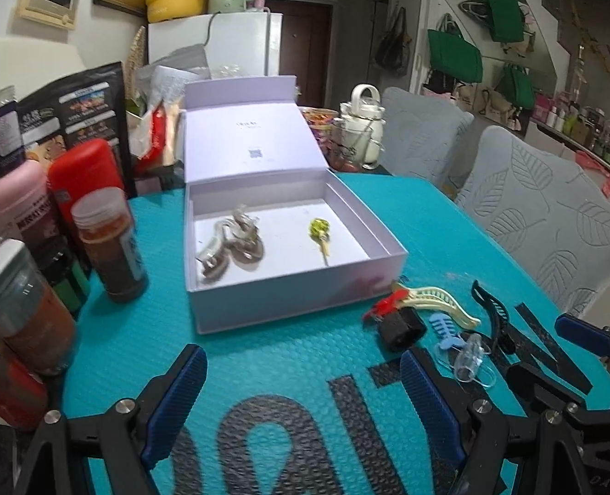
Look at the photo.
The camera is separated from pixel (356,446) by 17.6 cm.
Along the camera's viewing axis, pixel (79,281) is 25.5 cm out.
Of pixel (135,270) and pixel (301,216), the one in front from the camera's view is pixel (135,270).
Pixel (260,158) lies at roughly 42.3 cm from the camera.
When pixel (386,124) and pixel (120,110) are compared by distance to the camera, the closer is pixel (120,110).
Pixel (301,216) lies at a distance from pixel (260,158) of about 11.3 cm.
